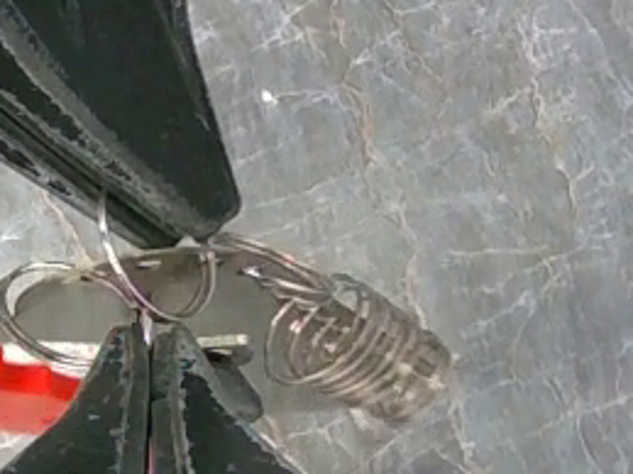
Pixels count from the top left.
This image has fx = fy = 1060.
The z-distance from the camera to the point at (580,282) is 330 mm.
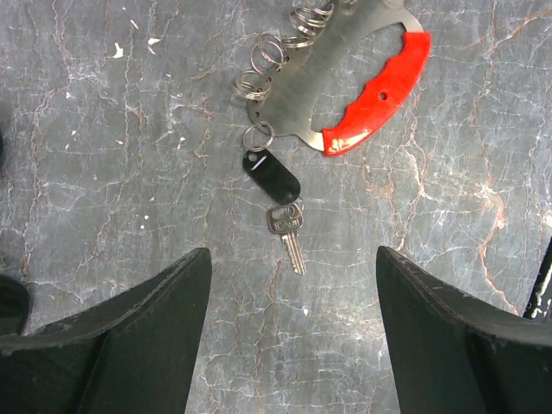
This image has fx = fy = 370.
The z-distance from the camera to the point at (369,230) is 271 mm.
